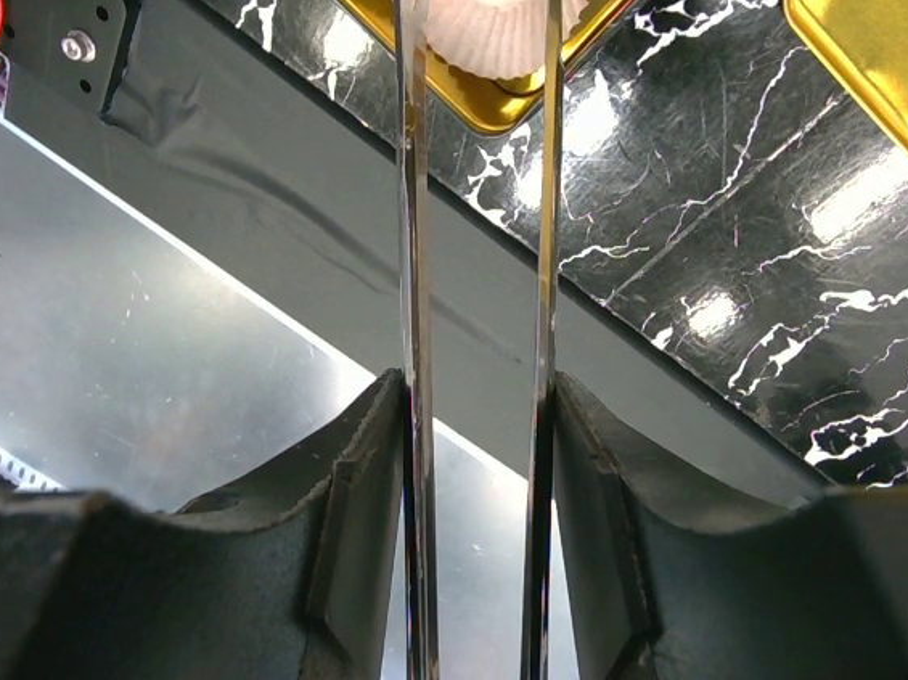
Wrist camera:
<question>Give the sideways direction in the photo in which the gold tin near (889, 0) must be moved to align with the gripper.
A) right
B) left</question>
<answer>B)</answer>
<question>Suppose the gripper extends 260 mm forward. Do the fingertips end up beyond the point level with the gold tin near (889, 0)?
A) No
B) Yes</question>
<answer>B)</answer>
